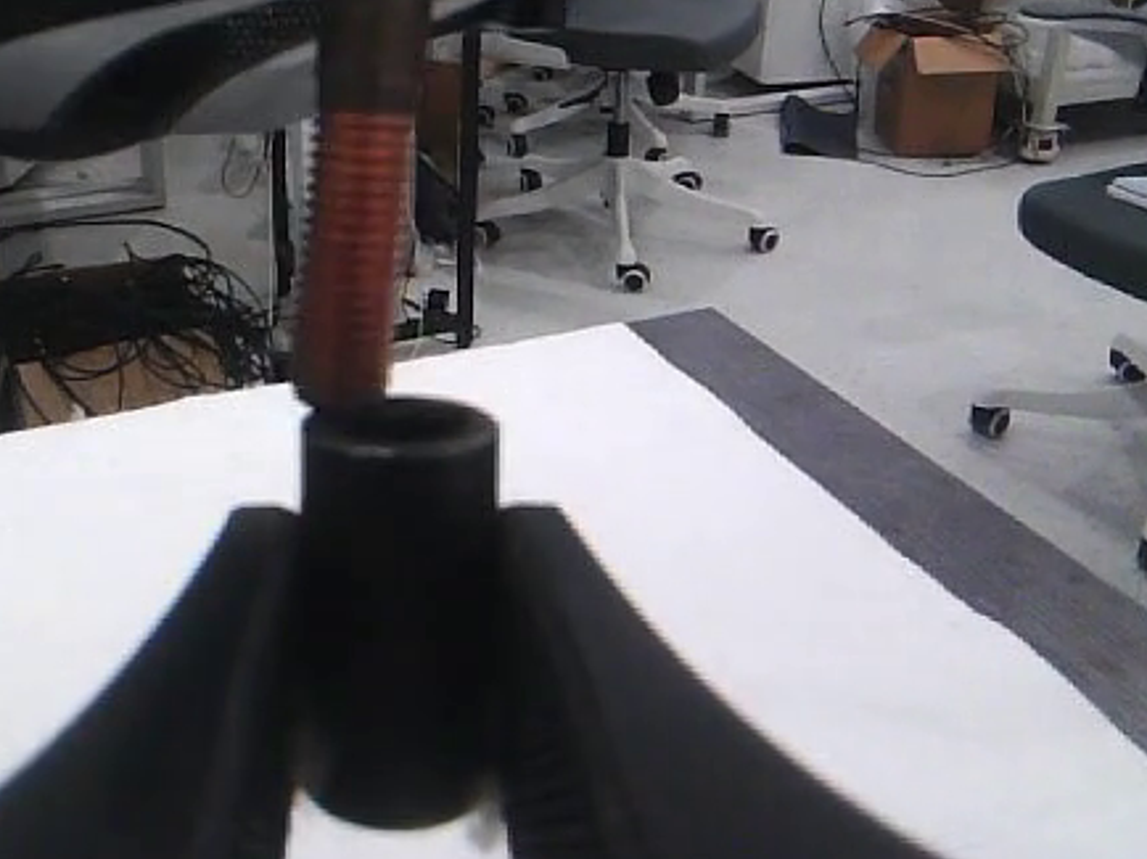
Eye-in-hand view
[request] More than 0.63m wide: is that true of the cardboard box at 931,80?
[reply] No.
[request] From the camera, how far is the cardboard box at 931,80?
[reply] 3.25m.
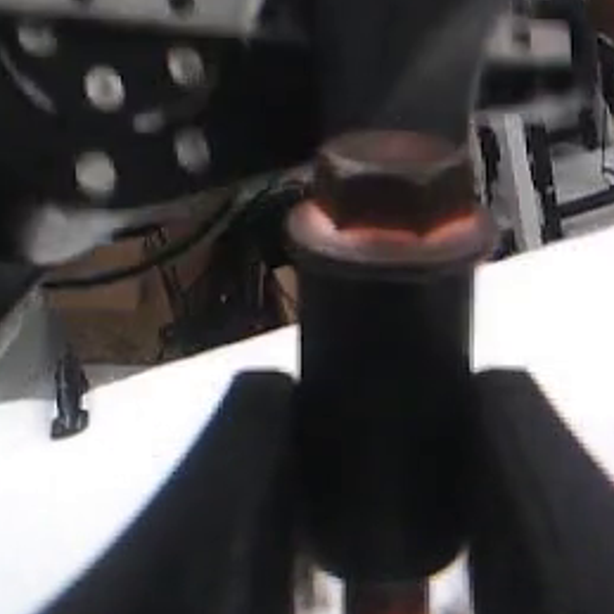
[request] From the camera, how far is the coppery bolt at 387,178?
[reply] 0.10m.
